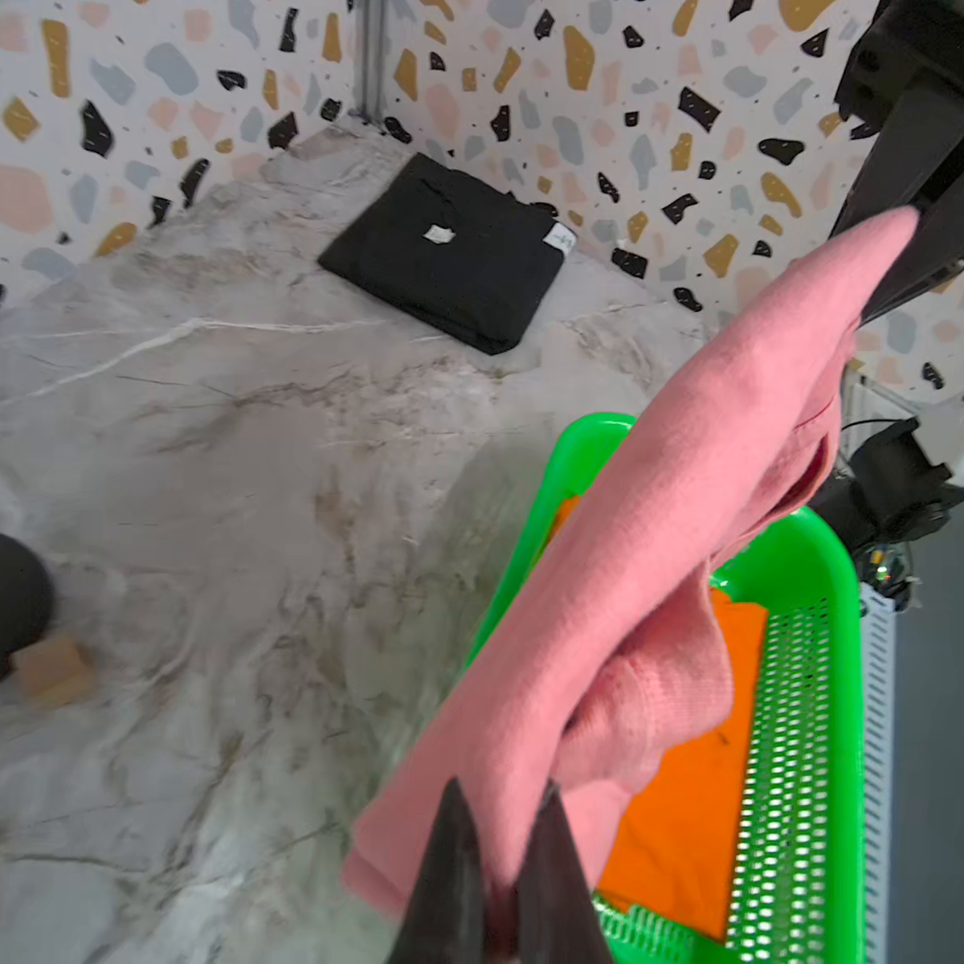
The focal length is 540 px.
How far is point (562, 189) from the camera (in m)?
0.769
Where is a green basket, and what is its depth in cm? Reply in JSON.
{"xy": [798, 888], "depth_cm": 34.1}
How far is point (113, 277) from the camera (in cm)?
51.0
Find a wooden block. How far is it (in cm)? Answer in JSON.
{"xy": [54, 671], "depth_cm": 32.0}
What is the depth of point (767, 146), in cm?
63.3
